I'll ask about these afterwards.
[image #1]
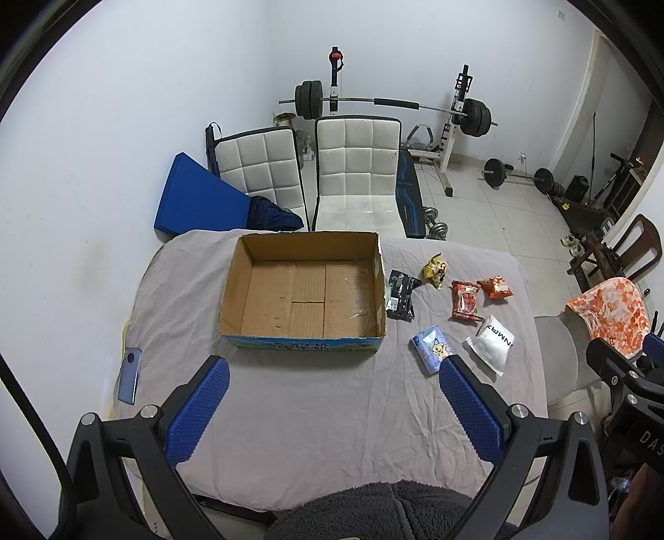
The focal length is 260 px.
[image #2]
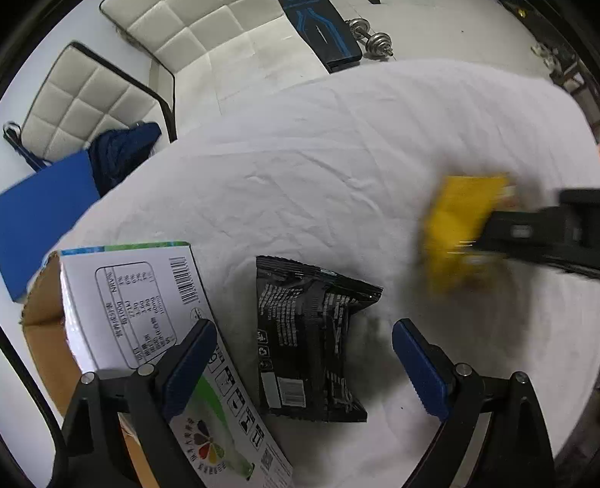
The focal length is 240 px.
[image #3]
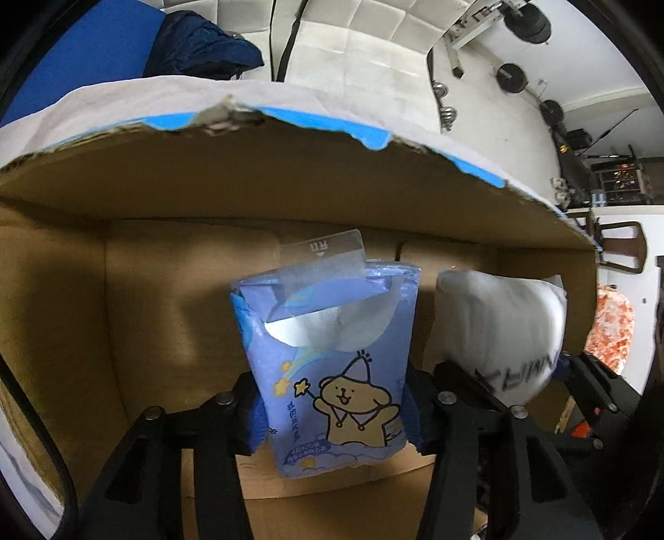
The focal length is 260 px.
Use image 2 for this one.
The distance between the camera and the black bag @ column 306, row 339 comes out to 13.2 cm.
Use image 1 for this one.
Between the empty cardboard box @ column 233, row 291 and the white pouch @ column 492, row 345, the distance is 60.6 cm.
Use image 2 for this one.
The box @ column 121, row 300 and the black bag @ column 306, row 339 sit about 10.6 cm from each other.
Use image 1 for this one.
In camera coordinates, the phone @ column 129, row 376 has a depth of 48.8 cm.
